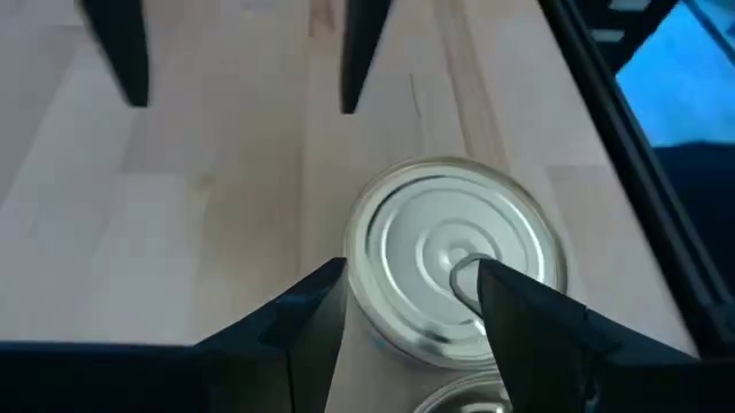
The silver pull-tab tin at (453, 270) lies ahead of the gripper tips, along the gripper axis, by 1.0 inches.
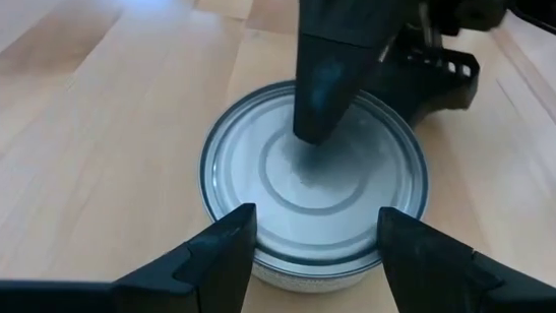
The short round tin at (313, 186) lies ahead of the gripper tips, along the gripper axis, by 0.3 inches.
